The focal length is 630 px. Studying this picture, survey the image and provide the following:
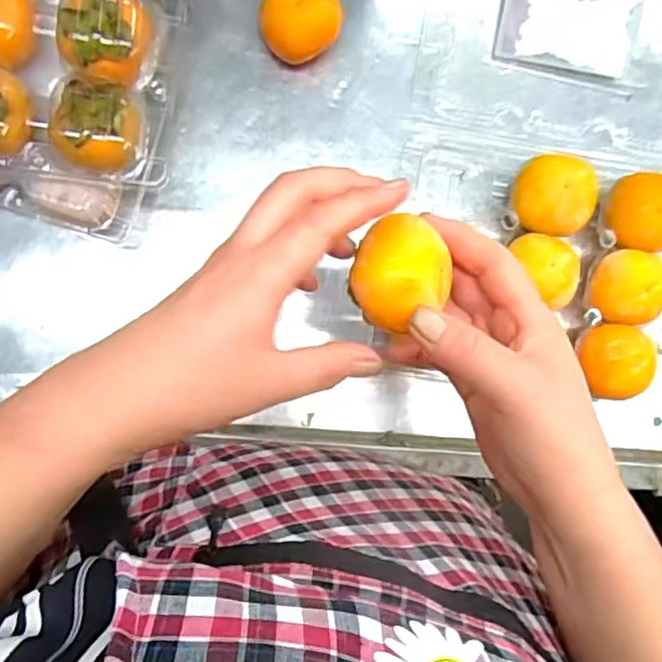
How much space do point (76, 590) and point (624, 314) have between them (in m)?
0.398

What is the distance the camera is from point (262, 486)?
345mm

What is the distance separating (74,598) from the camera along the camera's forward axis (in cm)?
21.6

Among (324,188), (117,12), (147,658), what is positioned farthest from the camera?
(117,12)

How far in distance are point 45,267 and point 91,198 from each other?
7.6cm

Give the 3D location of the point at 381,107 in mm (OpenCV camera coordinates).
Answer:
(37, -163, 481)

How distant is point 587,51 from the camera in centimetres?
49.2

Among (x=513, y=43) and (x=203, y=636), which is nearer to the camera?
(x=203, y=636)

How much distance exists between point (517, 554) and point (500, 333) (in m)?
0.144

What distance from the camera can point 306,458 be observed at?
378 mm

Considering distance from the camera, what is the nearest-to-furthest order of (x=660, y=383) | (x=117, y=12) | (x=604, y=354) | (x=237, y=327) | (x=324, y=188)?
1. (x=237, y=327)
2. (x=324, y=188)
3. (x=117, y=12)
4. (x=604, y=354)
5. (x=660, y=383)

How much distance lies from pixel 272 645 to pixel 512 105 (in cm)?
43.1

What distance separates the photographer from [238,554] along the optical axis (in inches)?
11.44

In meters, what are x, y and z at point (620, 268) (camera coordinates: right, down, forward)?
(0.200, -0.042, 0.452)

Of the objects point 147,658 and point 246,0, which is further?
point 246,0

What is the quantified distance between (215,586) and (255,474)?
0.154 metres

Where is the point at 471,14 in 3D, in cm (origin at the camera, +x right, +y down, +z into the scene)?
(10.7, -24.1, 50.9)

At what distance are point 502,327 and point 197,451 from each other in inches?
7.83

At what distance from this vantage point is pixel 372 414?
617mm

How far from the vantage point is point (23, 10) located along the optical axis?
375mm

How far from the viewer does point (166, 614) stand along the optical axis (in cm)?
18.6

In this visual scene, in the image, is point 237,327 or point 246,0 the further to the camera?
point 246,0

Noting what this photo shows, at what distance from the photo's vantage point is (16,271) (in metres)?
0.453
